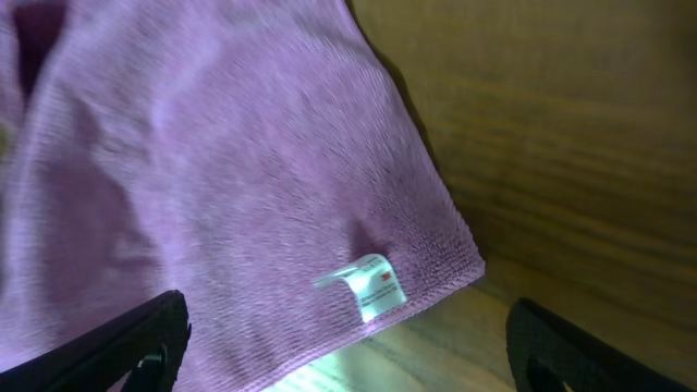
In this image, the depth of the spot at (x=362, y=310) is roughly 14 cm.
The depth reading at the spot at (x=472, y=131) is 13 cm.
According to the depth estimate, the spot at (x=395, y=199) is 14 cm from the camera.
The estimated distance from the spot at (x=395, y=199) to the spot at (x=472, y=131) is 4 cm.
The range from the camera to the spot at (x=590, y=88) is 12 cm.
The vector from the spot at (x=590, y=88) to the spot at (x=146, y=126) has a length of 20 cm.
